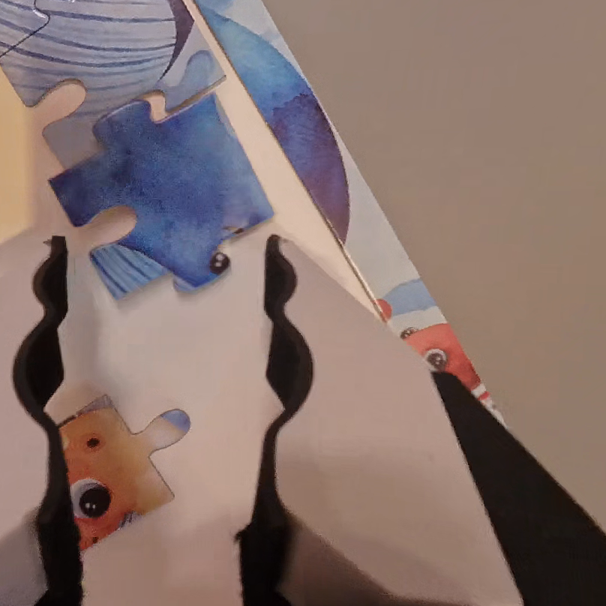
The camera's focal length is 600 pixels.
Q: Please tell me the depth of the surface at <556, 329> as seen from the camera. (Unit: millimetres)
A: 174
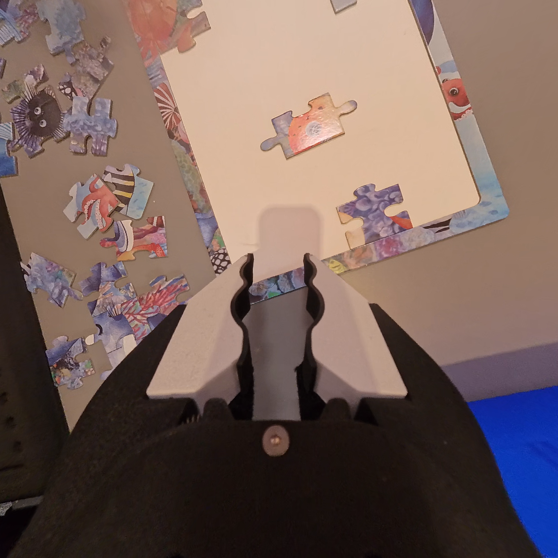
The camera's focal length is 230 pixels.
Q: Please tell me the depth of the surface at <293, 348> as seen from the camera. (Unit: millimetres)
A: 185
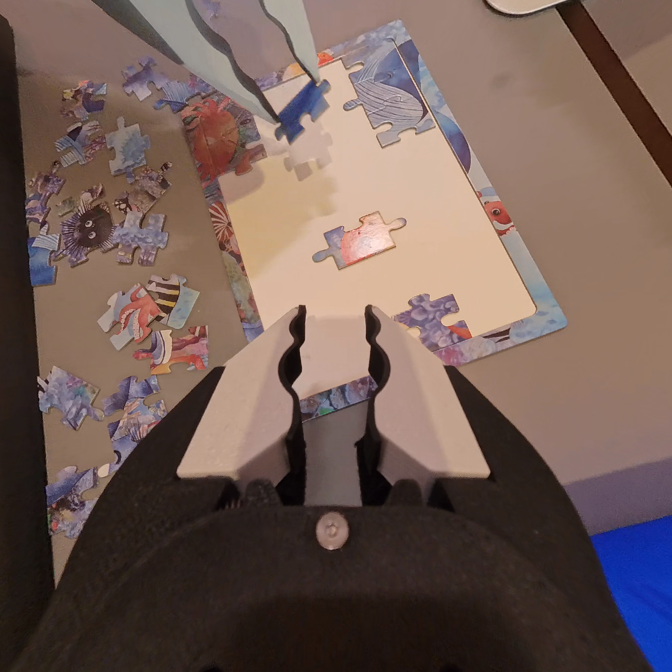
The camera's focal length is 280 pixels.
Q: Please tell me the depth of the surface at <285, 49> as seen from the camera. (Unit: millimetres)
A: 262
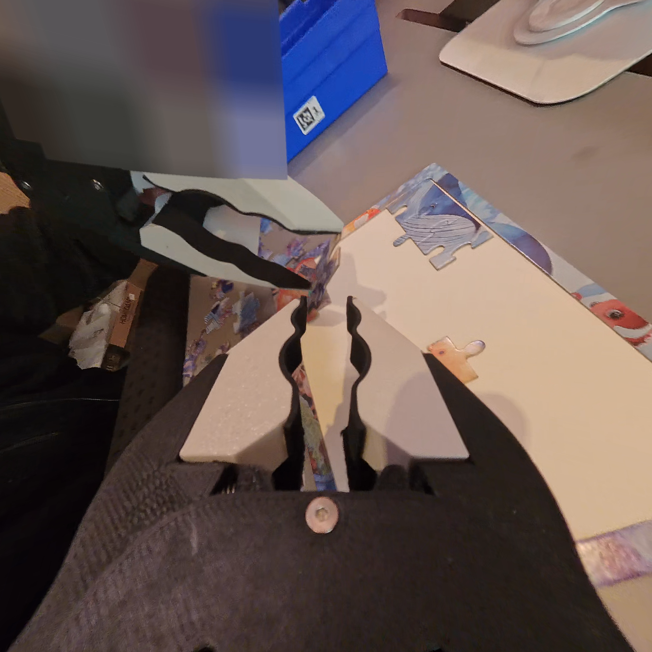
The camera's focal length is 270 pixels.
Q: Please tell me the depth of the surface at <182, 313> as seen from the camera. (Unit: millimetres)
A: 394
